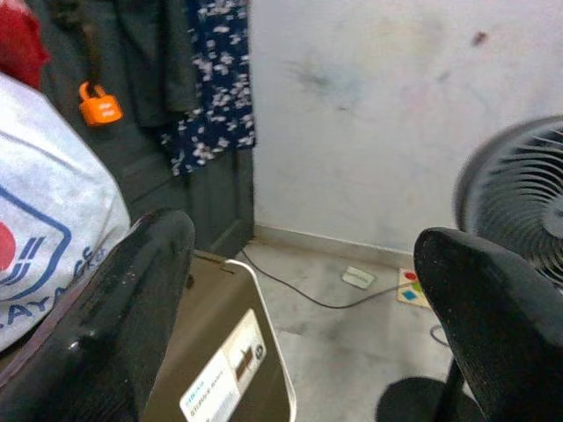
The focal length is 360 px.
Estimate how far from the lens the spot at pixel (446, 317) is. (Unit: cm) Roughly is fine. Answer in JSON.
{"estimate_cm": 9}
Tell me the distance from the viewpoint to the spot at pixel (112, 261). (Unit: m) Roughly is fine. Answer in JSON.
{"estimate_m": 0.07}
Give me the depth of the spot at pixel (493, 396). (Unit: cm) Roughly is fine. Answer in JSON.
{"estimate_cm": 7}
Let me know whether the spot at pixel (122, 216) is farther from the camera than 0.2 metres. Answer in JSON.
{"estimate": true}
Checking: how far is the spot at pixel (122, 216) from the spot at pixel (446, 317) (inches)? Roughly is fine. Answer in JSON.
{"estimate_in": 13}
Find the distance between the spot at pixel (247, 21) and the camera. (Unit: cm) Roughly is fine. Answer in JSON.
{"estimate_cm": 103}
